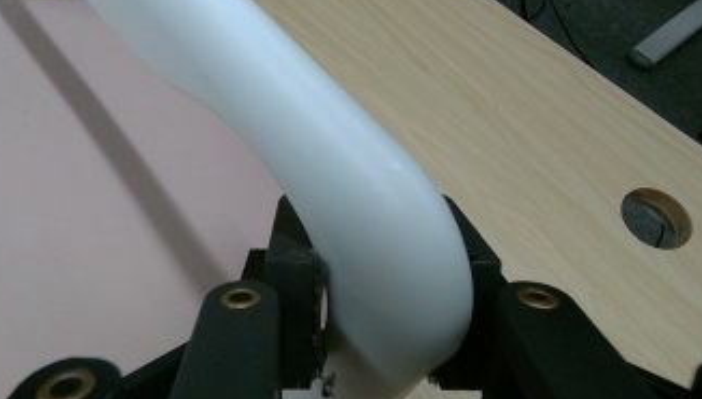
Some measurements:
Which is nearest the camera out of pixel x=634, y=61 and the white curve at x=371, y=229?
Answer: white curve at x=371, y=229
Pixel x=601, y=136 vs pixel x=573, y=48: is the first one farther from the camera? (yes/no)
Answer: No
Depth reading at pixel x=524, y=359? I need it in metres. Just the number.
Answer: 0.06
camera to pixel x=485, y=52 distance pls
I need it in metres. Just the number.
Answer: 0.42
